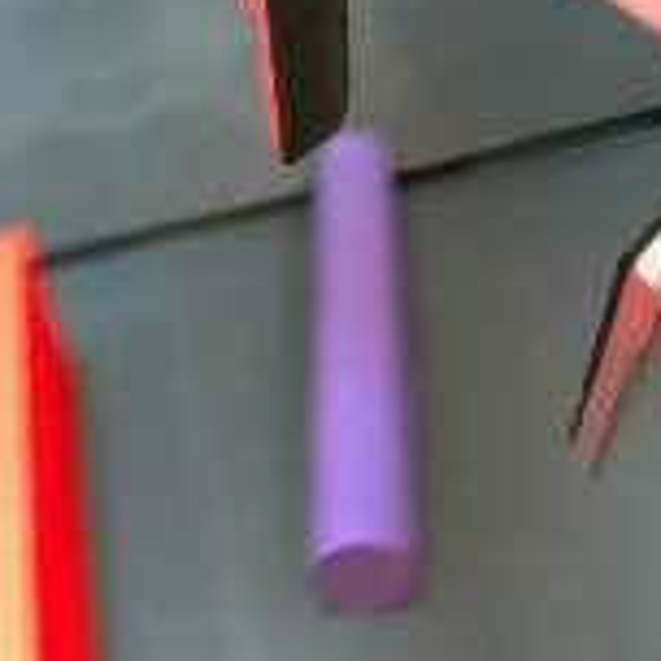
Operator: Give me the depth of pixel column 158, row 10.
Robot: 30.1cm
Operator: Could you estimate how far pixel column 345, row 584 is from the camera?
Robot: 20.4cm
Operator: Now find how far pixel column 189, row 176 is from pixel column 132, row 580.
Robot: 13.8cm
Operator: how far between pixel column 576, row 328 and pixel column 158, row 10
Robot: 20.1cm
